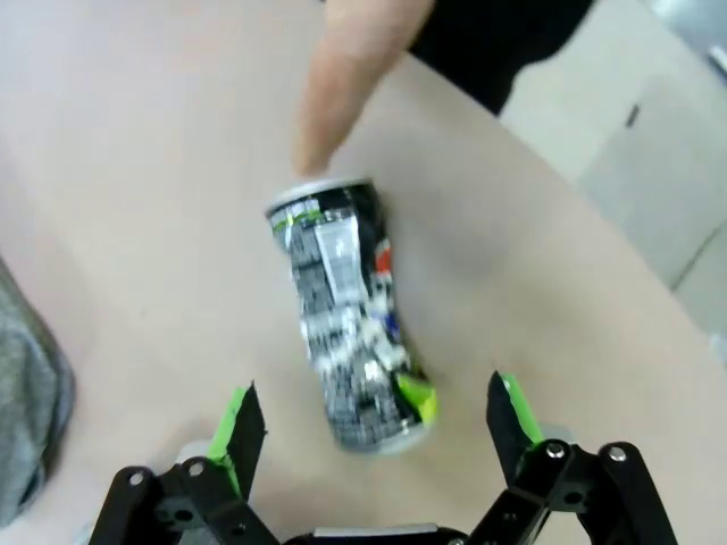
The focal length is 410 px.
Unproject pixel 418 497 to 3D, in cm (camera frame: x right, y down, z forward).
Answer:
(3.2, 12.0, 20.8)

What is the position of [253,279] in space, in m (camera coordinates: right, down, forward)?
(-0.057, -0.001, 0.216)

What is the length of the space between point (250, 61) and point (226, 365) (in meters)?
0.17

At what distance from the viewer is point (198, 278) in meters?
0.22

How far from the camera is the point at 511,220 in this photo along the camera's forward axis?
0.20 metres

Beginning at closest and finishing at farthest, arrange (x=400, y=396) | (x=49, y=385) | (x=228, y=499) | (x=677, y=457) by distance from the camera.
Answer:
(x=228, y=499), (x=400, y=396), (x=677, y=457), (x=49, y=385)

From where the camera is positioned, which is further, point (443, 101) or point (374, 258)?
point (443, 101)

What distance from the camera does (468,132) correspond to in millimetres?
199

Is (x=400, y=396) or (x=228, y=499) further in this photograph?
(x=400, y=396)

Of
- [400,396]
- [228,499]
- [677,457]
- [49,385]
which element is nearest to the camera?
[228,499]

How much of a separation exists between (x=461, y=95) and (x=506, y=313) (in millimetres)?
115

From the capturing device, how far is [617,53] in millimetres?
944

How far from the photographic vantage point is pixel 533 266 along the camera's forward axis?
19.7cm

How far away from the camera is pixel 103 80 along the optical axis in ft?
0.74

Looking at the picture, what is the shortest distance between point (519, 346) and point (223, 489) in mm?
161

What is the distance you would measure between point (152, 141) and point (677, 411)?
0.36 meters

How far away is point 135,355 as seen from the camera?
22.7cm

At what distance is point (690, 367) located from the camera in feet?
0.61

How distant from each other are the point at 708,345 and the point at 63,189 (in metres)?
0.43

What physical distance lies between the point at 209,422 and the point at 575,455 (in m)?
0.20

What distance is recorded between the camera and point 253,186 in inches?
8.42

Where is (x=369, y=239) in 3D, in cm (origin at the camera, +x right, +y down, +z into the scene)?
(0.4, -1.8, 16.7)

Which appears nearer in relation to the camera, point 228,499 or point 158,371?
point 228,499
